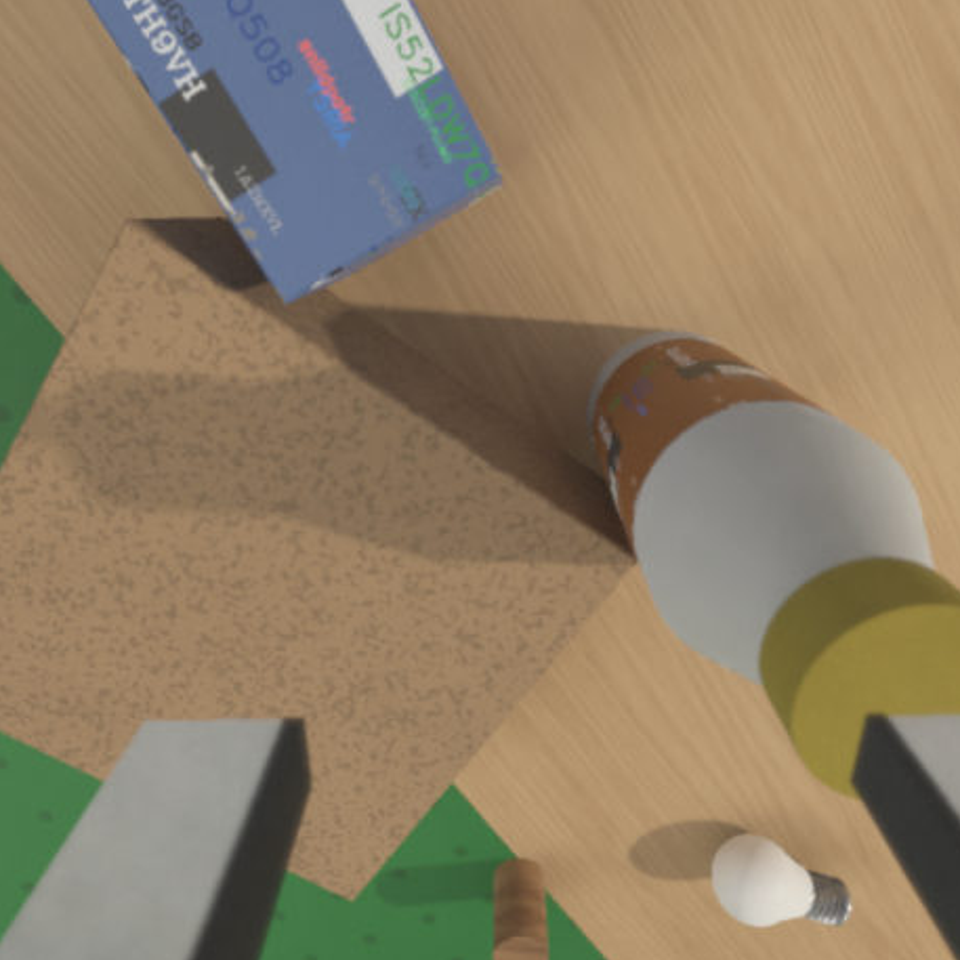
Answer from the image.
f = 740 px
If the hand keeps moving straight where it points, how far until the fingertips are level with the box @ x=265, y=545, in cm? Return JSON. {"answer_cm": 10.1}
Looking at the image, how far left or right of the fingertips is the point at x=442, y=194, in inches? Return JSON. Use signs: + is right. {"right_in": -0.8}
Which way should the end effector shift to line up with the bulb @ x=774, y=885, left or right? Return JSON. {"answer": "right"}
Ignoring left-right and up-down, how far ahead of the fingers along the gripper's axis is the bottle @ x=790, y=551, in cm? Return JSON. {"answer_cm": 3.3}
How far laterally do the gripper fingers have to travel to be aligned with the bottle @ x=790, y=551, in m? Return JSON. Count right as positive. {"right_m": 0.034}
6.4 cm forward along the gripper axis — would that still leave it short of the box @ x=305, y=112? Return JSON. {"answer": true}
